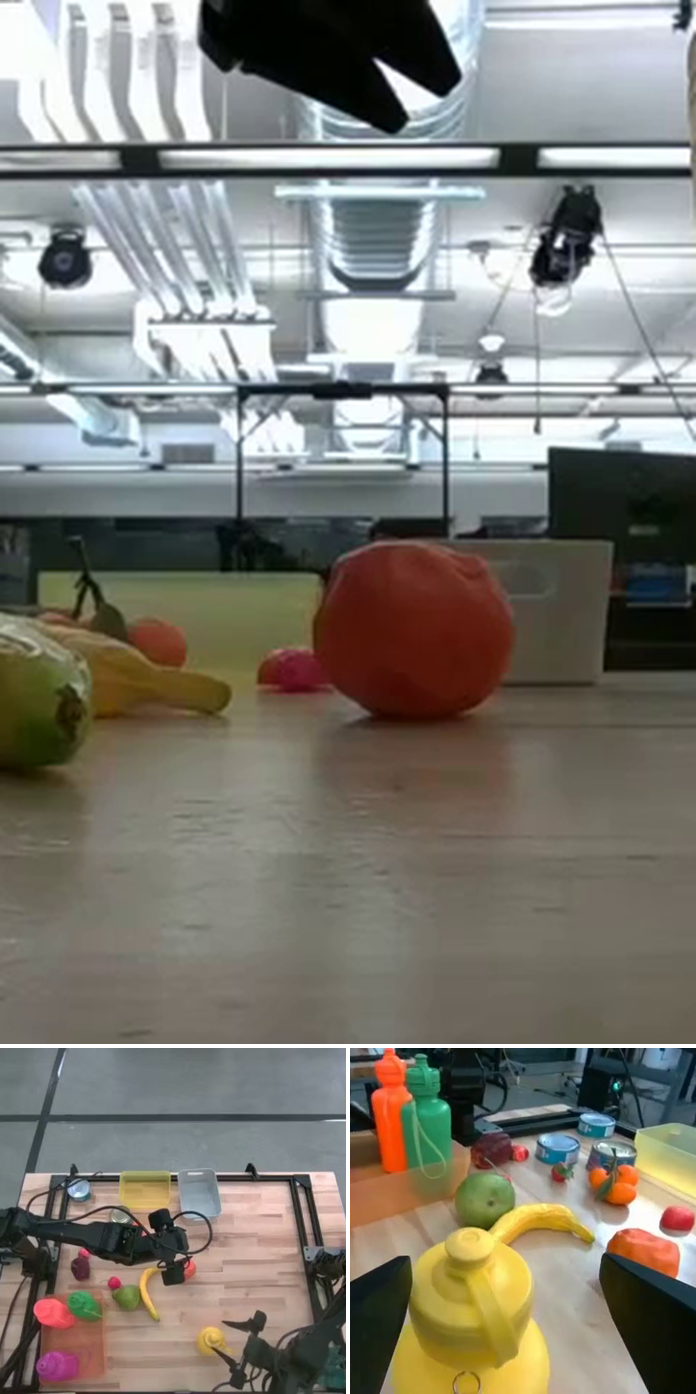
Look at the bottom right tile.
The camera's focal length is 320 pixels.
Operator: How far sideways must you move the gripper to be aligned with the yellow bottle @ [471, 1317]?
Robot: Left by 0.015 m.
